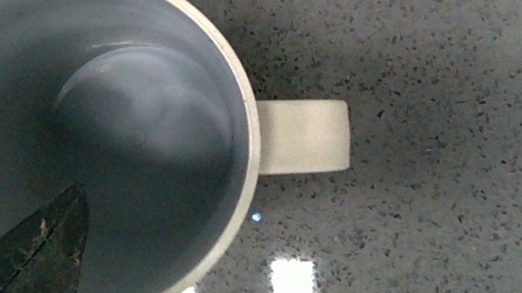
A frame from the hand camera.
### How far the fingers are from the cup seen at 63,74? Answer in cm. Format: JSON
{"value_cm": 13.2}

